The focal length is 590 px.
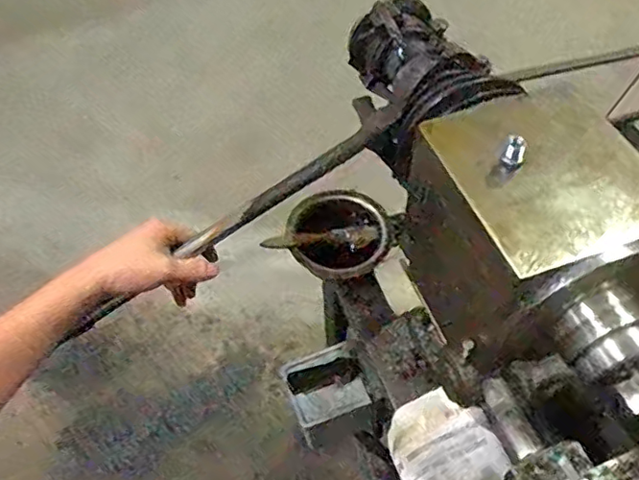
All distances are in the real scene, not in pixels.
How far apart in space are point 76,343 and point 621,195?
133.6 centimetres

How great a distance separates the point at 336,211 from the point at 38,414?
99.7 cm

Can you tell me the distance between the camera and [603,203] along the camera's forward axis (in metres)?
0.46

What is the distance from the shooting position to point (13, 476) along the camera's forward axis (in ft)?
4.21

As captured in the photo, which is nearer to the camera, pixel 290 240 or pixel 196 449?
pixel 290 240

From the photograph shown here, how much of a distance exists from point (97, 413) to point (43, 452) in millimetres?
135

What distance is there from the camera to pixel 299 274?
5.073ft

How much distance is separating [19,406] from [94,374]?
192 millimetres

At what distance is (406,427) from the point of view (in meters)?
0.67

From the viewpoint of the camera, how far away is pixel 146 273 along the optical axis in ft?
1.67

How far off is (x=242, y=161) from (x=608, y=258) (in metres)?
0.44

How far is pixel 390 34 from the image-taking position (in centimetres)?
66.9

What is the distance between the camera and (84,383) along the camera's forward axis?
148.1cm

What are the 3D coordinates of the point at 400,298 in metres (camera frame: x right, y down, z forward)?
(0.104, 0.074, 0.751)

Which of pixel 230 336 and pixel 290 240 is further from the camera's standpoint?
pixel 230 336

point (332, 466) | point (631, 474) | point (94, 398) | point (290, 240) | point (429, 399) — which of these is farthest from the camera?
point (94, 398)

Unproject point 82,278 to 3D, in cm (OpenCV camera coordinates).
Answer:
(-19.8, 3.3, 49.2)

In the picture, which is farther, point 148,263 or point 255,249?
point 255,249

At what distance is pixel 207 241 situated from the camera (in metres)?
0.57

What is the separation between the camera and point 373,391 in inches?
28.70

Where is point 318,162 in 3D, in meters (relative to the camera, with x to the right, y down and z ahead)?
(-0.001, -0.080, 0.608)

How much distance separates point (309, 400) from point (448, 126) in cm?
40.4

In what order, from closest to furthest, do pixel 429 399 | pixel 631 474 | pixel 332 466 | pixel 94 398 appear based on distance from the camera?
pixel 631 474 < pixel 429 399 < pixel 332 466 < pixel 94 398
